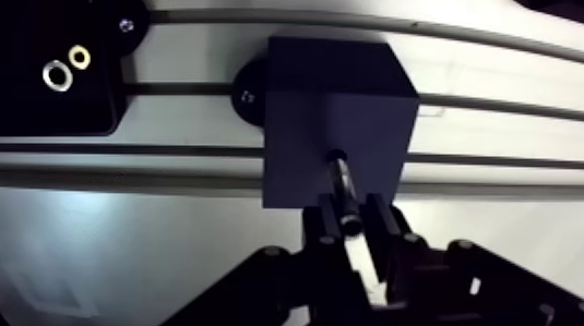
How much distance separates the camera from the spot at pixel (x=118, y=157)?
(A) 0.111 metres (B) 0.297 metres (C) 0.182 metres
B
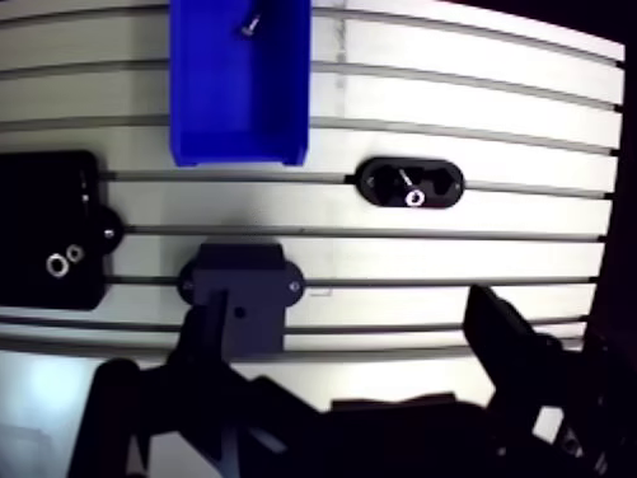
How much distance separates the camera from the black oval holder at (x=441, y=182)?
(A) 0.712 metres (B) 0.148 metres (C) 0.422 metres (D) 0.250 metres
C
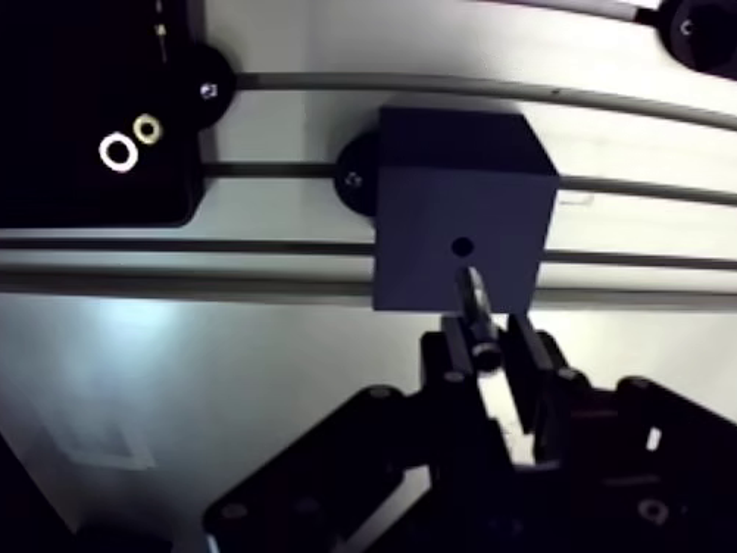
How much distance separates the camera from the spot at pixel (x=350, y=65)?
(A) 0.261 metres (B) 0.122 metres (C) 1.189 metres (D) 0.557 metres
A
